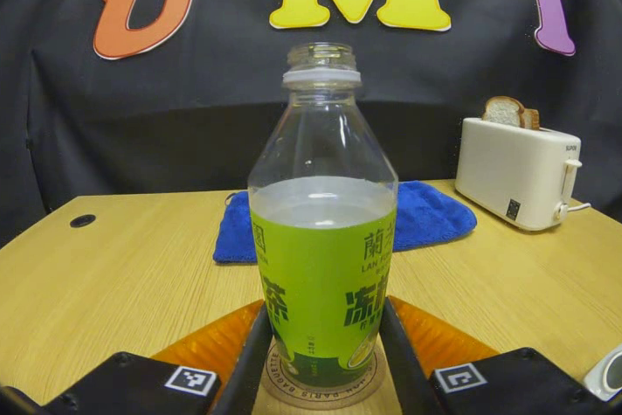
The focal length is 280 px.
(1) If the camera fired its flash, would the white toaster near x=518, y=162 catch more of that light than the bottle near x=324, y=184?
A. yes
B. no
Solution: B
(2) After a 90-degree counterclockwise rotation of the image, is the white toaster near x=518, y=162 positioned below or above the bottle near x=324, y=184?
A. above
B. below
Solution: A
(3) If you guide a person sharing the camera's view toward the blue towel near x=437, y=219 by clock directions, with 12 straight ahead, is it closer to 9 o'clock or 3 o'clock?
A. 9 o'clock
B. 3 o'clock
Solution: B
